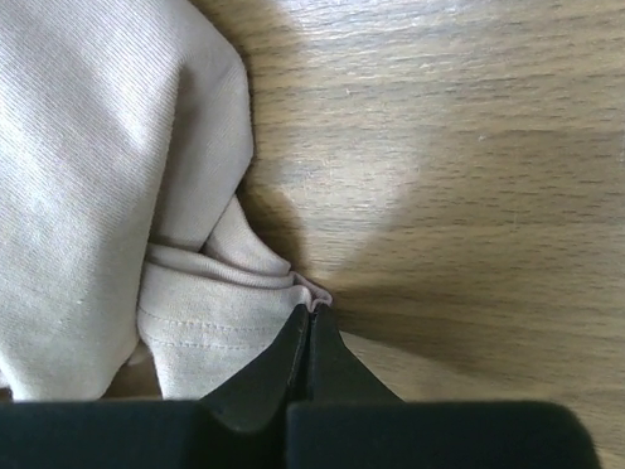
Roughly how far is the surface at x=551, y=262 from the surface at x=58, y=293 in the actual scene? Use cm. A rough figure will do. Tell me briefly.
Straight line: 11cm.
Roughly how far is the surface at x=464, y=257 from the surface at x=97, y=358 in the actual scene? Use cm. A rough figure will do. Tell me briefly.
Straight line: 10cm.
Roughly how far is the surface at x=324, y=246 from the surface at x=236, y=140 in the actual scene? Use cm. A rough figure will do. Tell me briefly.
Straight line: 4cm.
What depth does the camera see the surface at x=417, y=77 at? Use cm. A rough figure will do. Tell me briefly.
Around 11cm.
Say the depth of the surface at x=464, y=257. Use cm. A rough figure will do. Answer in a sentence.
I'd say 12cm.
